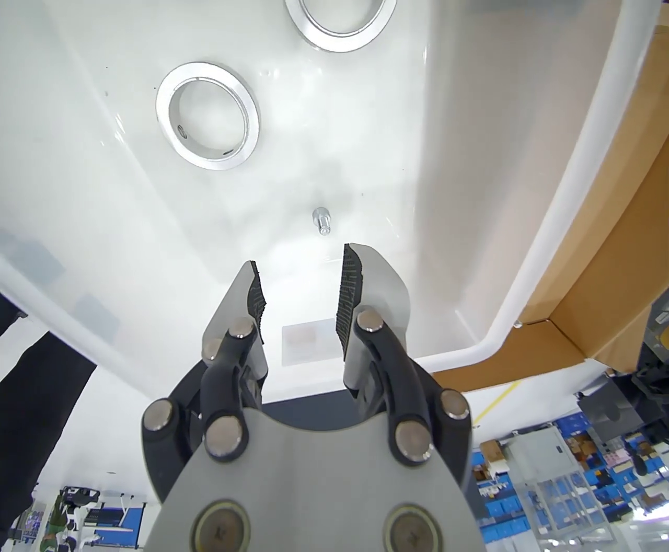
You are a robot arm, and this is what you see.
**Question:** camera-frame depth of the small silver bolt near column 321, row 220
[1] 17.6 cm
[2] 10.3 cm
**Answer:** 1

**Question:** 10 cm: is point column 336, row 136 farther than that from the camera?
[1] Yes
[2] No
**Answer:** 1

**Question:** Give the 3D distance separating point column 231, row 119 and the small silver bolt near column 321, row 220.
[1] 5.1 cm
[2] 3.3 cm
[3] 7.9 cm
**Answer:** 3

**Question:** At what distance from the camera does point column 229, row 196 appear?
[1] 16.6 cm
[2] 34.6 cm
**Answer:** 1

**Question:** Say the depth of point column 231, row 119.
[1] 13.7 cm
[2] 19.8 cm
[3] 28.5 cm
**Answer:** 1

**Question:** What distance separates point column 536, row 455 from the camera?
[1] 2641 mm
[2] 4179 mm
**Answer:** 2

